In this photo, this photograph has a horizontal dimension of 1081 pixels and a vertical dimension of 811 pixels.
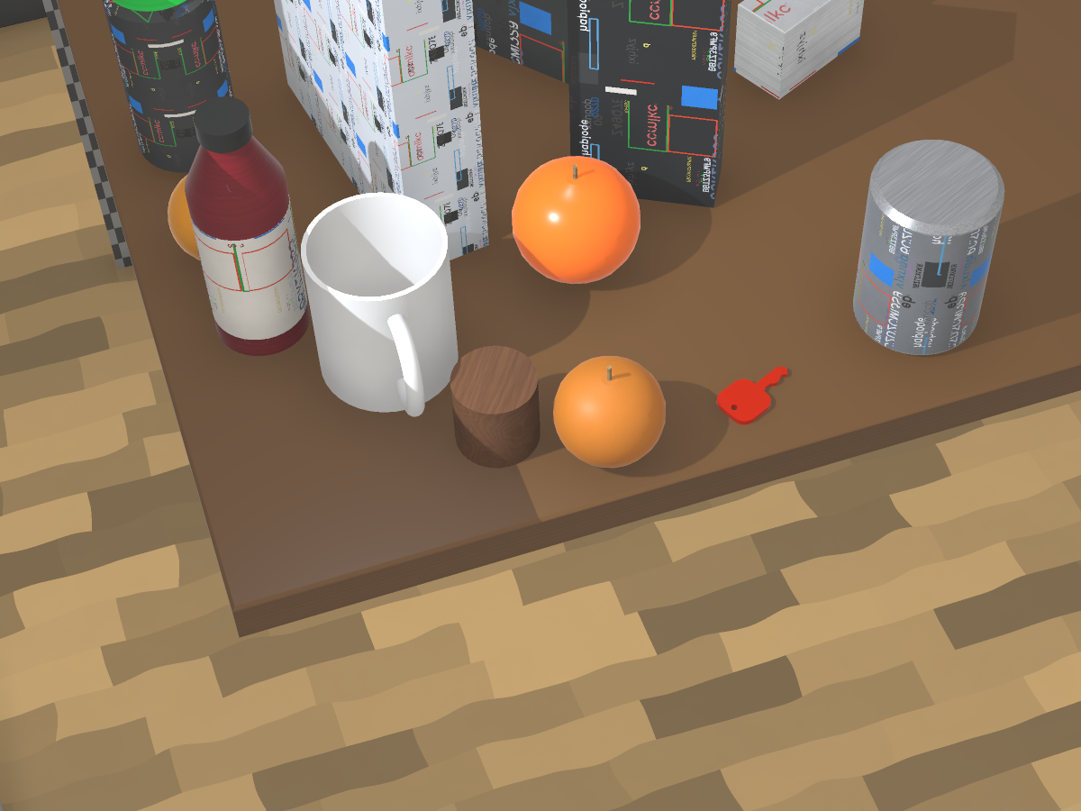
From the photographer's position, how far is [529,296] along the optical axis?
1.24 meters

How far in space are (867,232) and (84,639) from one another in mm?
1243

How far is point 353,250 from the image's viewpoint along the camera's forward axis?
3.887 feet

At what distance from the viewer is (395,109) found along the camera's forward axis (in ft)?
3.74

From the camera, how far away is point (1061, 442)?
2.27 m

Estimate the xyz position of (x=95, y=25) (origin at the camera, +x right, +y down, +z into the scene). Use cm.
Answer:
(-30.4, -25.9, 139.8)

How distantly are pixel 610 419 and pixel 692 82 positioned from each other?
22.0 centimetres

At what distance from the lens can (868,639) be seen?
212.3 cm

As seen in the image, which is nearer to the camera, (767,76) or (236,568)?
(236,568)

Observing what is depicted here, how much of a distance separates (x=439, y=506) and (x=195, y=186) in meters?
0.22

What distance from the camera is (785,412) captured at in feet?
3.86

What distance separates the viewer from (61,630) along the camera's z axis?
84.88 inches

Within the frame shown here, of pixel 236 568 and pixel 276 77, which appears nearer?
pixel 236 568

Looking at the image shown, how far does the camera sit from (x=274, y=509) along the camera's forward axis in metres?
1.14

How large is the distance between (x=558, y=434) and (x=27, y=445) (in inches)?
51.52

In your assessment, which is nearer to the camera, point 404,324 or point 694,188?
point 404,324

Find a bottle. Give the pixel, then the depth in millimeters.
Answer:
(245,233), 1130 millimeters

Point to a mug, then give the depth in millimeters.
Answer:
(384,330), 1126 millimeters

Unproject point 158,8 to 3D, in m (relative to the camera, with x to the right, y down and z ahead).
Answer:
(-0.223, -0.232, 1.198)
